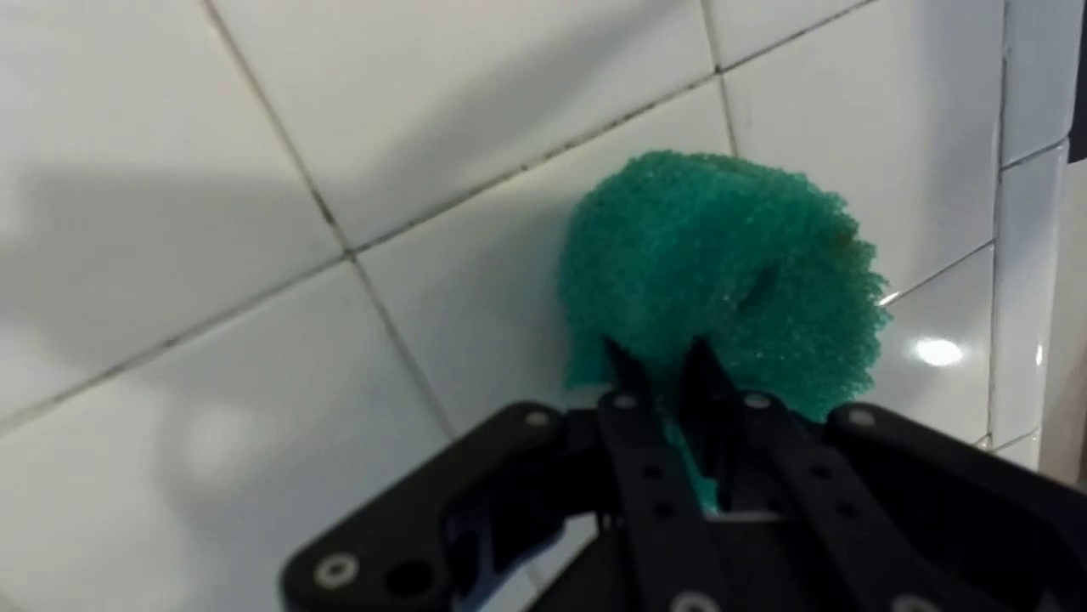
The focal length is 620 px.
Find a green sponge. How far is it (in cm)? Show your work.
Pixel: (715, 253)
Edges: (562, 258), (876, 304)
Size in the image = √((876 − 562)² + (304 − 258)²) = 317 px
True size ≈ 8.3 cm
Distance = focal length × true size / size in the image = 620 × 8.3 / 317 = 16.2 cm
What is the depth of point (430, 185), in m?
0.16
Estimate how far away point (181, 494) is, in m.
0.16
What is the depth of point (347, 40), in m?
0.14
